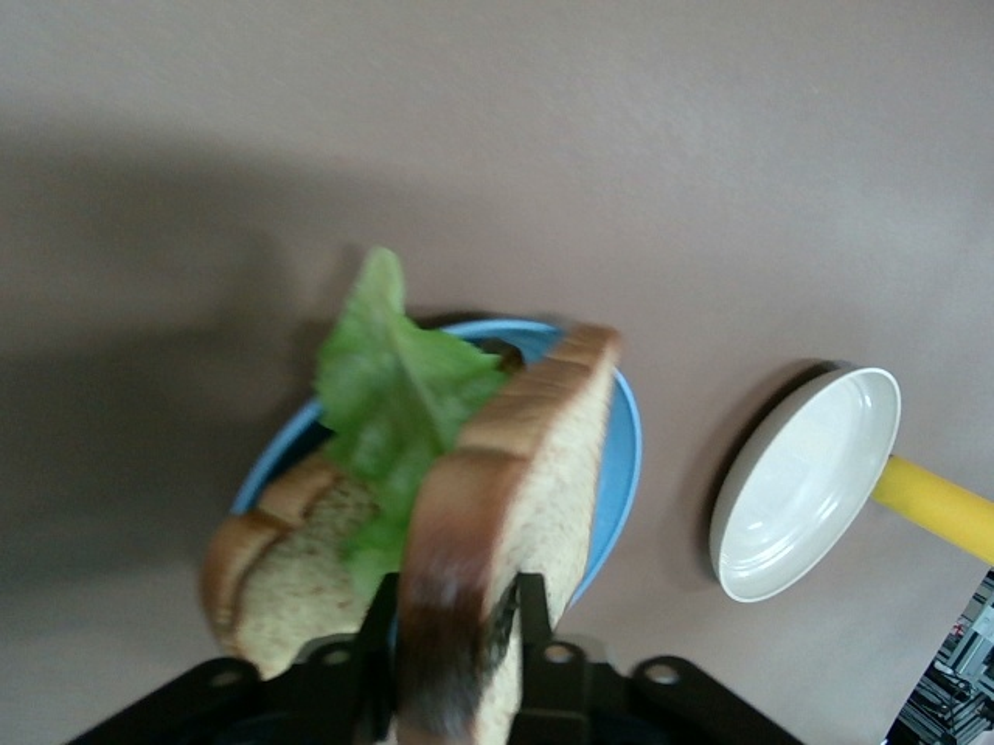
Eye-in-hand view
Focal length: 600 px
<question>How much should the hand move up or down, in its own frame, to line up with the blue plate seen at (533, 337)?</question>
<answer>Up 7.2 cm</answer>
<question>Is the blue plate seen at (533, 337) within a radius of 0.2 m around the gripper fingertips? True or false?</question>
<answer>True</answer>
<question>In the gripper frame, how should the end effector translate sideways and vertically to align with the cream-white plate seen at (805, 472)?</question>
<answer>Right 24.7 cm / down 3.8 cm</answer>
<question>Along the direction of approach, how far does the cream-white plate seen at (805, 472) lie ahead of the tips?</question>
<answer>Approx. 30.2 cm</answer>
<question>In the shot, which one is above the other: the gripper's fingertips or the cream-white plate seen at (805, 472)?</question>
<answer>The cream-white plate seen at (805, 472)</answer>
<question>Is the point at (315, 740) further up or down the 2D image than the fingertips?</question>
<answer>Down</answer>
